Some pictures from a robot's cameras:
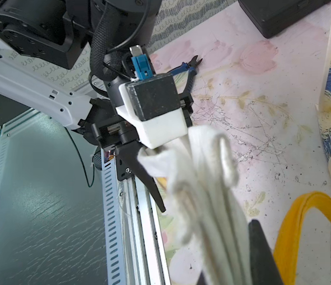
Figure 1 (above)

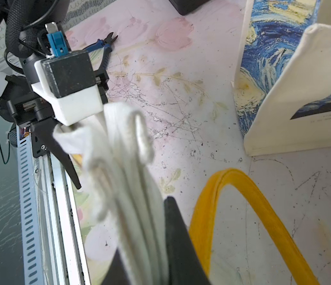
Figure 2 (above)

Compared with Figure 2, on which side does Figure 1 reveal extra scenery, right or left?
Left
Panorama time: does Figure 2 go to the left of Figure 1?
No
